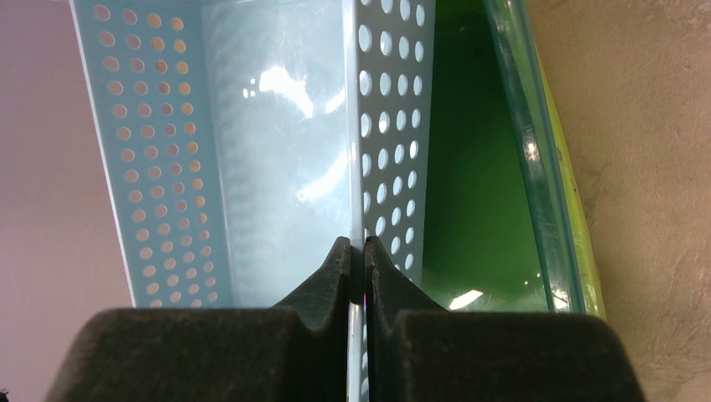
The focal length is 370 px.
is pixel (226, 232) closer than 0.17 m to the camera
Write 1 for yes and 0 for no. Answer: 0
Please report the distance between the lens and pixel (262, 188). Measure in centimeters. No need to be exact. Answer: Its depth is about 27 cm.
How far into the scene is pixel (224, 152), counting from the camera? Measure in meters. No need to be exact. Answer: Around 0.27 m.
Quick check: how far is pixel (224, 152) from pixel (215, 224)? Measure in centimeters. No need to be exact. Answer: About 6 cm.
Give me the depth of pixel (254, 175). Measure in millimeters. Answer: Around 266 mm.
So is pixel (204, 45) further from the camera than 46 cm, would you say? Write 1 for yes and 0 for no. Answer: 0
